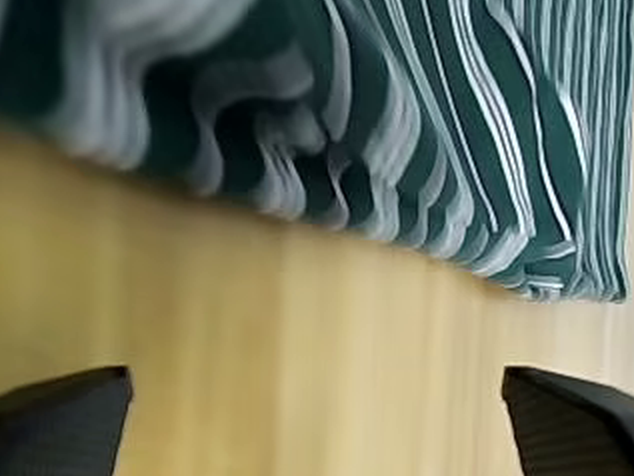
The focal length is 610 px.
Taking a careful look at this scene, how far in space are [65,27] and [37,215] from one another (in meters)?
0.032

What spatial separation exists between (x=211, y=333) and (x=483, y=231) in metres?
0.133

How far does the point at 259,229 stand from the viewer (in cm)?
15.1

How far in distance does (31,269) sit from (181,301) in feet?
0.114

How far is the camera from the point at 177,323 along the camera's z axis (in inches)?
5.13

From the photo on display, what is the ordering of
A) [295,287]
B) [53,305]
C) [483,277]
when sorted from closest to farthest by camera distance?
[53,305], [295,287], [483,277]

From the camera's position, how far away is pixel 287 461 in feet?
0.528

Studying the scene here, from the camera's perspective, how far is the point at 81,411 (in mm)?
77

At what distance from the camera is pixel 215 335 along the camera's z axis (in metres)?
0.140

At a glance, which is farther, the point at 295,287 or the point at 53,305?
the point at 295,287

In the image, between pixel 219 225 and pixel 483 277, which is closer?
pixel 219 225

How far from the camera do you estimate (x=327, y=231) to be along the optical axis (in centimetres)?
17.2

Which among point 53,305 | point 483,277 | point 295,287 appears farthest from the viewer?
point 483,277

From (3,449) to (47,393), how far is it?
0.63 inches

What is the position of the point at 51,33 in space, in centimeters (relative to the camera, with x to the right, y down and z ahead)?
(-4.5, -3.4, 10.6)

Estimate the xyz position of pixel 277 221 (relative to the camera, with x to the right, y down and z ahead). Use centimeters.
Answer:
(-1.0, -0.4, 15.5)

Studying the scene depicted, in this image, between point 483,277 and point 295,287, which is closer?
point 295,287

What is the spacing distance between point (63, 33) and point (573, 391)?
9.8 cm

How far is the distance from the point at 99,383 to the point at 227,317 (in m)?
0.059

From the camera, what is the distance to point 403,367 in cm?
21.0

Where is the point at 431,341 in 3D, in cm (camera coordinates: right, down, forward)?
(4.2, 3.8, 22.5)

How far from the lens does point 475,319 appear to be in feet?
0.829

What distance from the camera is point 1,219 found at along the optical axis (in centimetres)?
10.3
